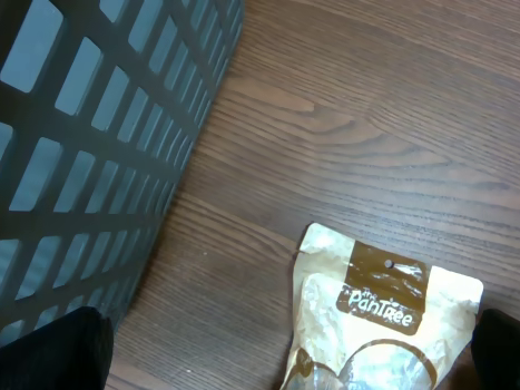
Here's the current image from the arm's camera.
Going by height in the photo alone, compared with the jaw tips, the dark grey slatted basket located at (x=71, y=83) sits higher.
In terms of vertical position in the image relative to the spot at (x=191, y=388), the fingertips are further up.
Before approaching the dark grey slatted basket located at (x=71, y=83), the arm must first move 0.071 m left and 0.055 m up.
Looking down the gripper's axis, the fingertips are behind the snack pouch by 0.160 m.
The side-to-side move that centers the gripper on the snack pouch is 0.088 m right.
